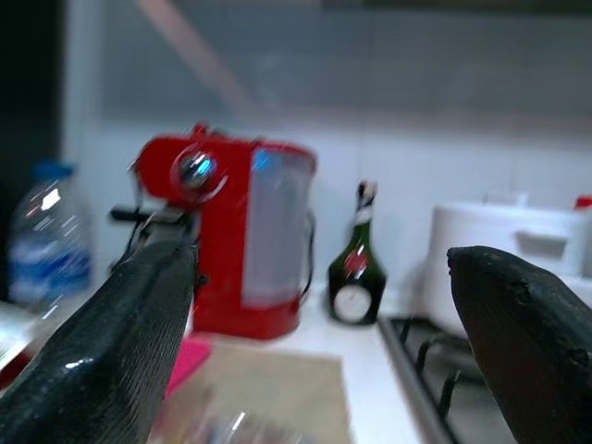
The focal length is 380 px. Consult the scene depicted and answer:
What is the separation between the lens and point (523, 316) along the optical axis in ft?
0.227

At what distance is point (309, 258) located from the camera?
26.42 inches

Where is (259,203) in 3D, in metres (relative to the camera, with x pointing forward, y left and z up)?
(0.491, 0.047, 0.016)

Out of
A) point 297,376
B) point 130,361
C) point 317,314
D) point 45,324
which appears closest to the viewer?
point 130,361

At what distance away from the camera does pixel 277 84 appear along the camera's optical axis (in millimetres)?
747

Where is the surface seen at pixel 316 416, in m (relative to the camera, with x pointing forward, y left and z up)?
(0.333, -0.020, -0.180)

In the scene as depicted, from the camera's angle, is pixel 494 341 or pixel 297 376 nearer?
pixel 494 341

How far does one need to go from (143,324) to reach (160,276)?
11 mm

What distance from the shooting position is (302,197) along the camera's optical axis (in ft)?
1.723

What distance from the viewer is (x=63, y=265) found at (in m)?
0.293

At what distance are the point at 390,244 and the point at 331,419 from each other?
1.300ft

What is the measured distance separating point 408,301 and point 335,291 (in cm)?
15.8

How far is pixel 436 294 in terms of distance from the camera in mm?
498

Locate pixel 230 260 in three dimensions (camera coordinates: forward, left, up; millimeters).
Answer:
(492, 85, -58)

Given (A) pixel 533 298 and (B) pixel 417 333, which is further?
(B) pixel 417 333

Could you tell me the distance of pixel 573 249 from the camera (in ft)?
1.342

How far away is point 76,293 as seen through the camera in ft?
0.995

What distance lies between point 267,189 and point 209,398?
257mm

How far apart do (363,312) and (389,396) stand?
7.81 inches

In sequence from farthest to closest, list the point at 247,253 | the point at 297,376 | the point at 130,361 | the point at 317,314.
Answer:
the point at 317,314 → the point at 247,253 → the point at 297,376 → the point at 130,361

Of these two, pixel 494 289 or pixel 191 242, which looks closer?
pixel 494 289

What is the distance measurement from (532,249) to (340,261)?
271mm

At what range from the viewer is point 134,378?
0.205 feet
